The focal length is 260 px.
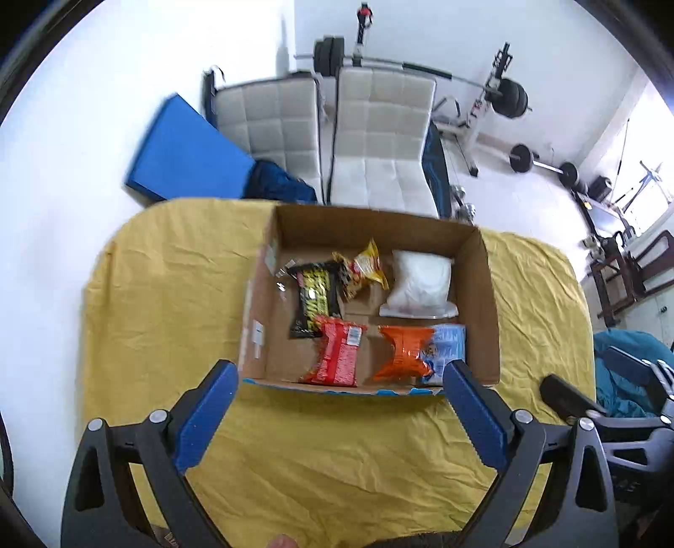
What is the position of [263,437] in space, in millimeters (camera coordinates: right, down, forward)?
(-111, 225, 329)

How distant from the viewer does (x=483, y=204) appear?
152.1 centimetres

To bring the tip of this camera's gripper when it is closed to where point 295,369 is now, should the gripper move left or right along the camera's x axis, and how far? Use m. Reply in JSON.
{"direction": "left", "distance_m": 0.063}

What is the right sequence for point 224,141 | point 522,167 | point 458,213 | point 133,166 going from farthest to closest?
point 522,167 > point 458,213 > point 224,141 > point 133,166

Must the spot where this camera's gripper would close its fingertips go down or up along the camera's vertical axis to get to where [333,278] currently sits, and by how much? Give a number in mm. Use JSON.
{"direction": "up", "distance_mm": 48}

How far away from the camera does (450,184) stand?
157.6 centimetres

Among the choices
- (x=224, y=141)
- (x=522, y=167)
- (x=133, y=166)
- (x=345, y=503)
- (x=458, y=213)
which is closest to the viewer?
(x=345, y=503)

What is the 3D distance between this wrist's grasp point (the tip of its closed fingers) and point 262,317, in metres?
0.254

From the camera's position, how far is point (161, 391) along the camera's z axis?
0.338 meters

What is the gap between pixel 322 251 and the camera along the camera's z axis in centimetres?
45.0

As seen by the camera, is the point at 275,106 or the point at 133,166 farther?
the point at 275,106

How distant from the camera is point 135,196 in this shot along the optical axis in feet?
1.528

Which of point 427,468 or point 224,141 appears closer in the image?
point 427,468

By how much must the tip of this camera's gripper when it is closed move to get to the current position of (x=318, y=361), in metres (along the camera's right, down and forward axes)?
(-0.029, 0.078, 0.251)

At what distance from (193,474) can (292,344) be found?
286 mm

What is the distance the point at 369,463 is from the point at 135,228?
64.3 centimetres

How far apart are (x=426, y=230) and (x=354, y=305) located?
16.9 cm

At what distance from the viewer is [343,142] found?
0.962m

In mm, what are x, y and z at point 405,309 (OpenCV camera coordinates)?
(102, 35, 383)

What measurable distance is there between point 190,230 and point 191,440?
50.4 cm

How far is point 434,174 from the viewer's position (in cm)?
138.3

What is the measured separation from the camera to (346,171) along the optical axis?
0.977 meters

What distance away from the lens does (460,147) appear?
178.0 cm

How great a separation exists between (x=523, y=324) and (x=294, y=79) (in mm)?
928

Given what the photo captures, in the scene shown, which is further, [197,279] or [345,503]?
[197,279]

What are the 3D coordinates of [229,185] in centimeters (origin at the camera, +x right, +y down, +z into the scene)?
(-34.6, -32.3, 73.7)

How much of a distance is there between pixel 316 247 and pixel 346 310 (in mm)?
124
